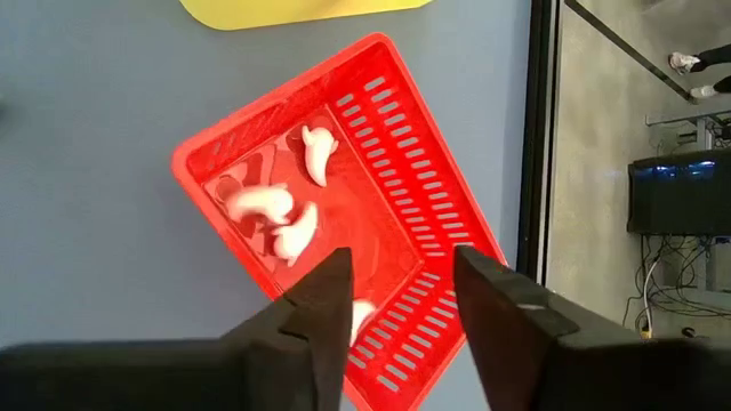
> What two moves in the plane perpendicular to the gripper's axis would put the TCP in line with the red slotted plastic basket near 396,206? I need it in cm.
1.0 right, then 2.6 down
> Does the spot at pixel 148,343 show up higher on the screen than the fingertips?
no
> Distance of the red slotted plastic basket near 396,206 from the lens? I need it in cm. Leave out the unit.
23.3
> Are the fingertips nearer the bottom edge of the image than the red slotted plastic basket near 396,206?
yes
